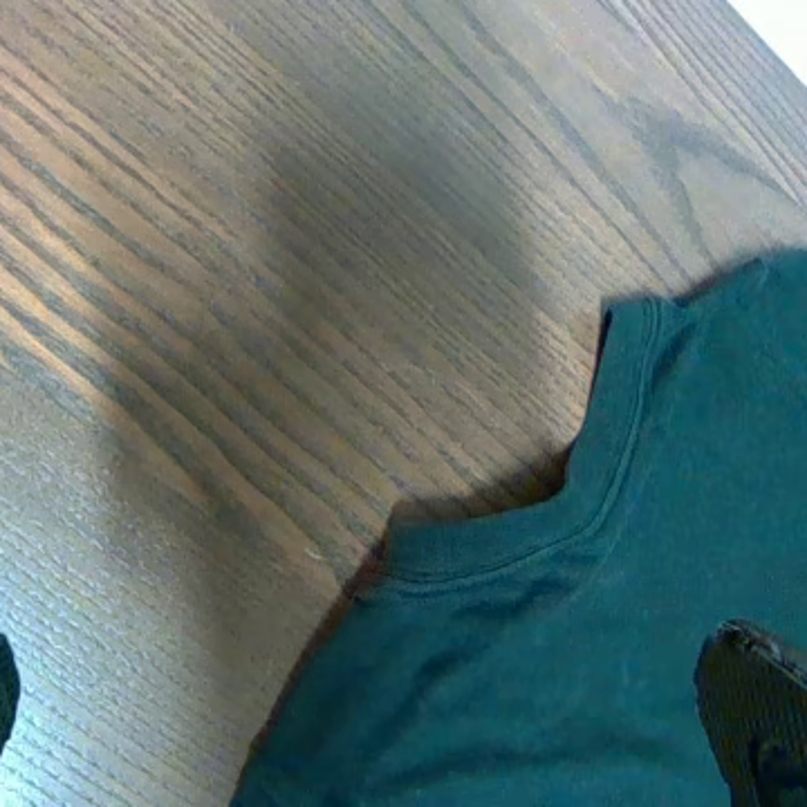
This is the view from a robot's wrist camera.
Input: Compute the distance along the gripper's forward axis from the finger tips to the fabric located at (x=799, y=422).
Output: 22.9 cm
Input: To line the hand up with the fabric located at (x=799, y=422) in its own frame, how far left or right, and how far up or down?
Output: right 20.5 cm and down 8.4 cm
